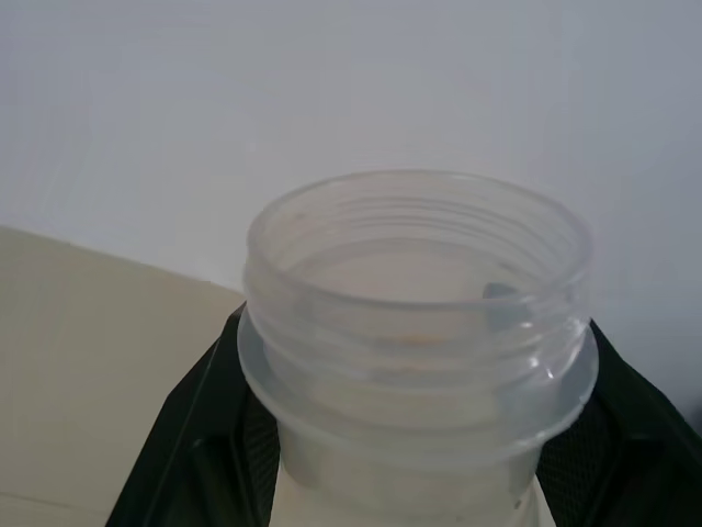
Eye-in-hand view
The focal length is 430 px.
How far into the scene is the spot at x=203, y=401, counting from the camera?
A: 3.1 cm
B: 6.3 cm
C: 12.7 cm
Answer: B
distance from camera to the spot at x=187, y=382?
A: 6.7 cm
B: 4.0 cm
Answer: A
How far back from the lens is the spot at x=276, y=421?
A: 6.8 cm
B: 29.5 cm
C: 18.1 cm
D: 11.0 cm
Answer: A
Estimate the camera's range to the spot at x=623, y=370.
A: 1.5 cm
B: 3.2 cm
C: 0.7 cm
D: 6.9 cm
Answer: D
